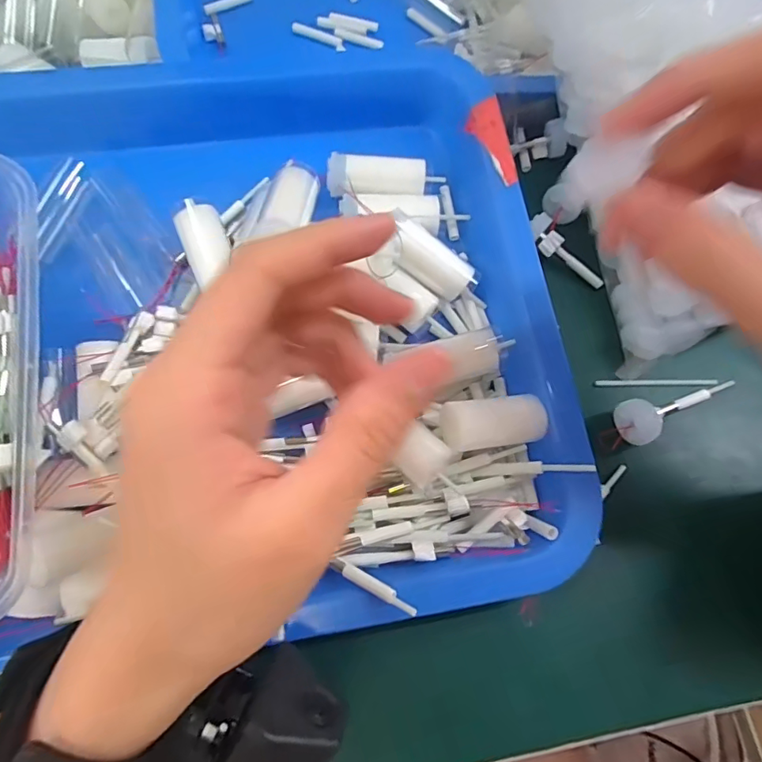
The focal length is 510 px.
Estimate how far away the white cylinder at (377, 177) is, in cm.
25.1
